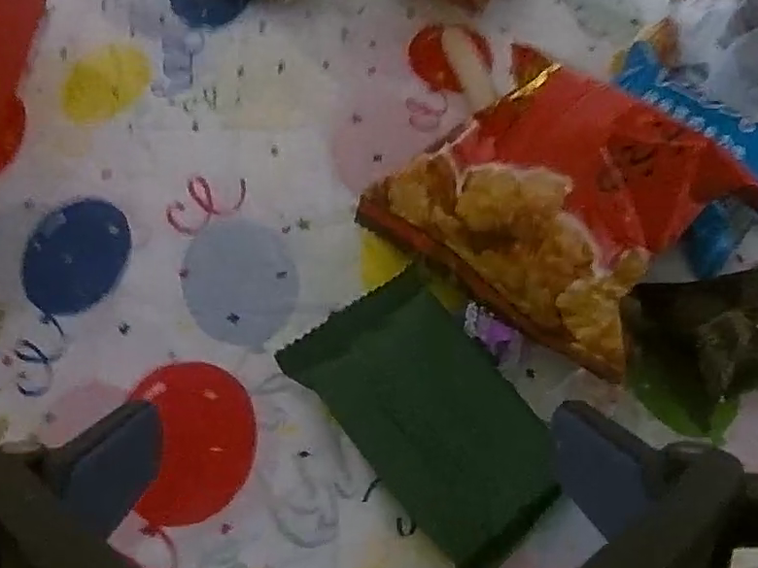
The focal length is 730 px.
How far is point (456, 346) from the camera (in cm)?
20.8
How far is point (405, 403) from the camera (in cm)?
19.9
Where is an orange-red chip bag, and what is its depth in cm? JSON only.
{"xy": [551, 200], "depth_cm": 18.5}
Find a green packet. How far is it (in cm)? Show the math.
Location: (411, 388)
Opposite edges: (342, 309), (525, 535)
Apparent size = sqrt((525 - 342)**2 + (535 - 309)**2) = 291 px
True size ~ 8.3 cm
Distance from the camera = focal length * true size / apparent size = 730 * 8.3 / 291 = 20.8 cm
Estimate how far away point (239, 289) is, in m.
0.223
